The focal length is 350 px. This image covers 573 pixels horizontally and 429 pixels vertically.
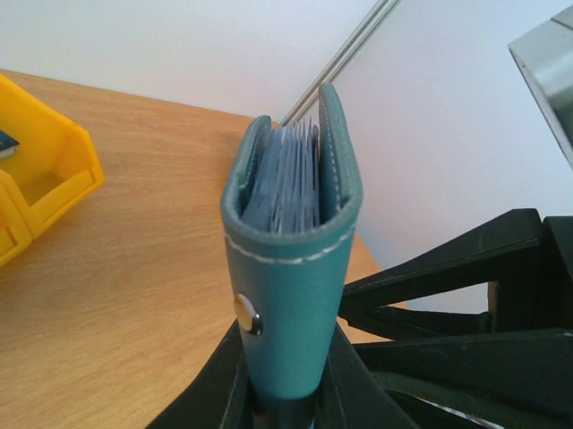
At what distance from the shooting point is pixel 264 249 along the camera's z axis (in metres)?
0.045

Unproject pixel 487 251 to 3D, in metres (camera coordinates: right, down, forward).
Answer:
(0.065, 0.013, 0.112)

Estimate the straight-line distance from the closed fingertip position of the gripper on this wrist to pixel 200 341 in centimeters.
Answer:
35.1

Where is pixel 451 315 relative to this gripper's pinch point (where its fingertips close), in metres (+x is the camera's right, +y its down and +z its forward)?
(0.070, 0.009, 0.050)

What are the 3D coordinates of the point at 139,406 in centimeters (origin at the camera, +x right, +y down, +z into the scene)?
(-13.7, 18.5, 33.0)

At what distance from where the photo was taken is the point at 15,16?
447mm

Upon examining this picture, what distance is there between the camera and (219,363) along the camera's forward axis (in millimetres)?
68

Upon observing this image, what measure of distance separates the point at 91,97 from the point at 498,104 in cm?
72.5

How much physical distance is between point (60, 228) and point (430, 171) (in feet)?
2.214

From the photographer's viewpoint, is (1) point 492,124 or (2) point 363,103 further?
(2) point 363,103

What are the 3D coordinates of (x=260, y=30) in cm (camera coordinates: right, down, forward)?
(-4.4, -34.8, 66.9)

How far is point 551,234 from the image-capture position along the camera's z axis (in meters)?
0.104

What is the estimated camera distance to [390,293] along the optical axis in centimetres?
13.0

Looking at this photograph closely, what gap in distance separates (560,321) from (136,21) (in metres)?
0.617

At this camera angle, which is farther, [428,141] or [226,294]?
[428,141]

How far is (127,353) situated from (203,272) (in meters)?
0.148

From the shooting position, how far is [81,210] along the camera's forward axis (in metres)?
0.421

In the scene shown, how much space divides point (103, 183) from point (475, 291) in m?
0.701

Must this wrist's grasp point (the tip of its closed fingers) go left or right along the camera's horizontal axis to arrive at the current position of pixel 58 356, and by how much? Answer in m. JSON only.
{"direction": "left", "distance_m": 0.205}

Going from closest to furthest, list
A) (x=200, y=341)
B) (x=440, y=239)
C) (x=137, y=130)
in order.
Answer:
(x=200, y=341) → (x=137, y=130) → (x=440, y=239)

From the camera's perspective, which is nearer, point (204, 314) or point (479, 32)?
point (204, 314)

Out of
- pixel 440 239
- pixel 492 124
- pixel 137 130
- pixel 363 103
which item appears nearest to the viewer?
pixel 137 130

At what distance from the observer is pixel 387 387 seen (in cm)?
10.2

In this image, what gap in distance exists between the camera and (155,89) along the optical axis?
652 millimetres

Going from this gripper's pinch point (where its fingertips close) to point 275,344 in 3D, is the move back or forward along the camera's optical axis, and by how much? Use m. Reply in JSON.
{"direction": "back", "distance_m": 0.037}

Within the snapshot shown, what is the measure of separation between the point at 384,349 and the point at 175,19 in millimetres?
612

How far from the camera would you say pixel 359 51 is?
2.716ft
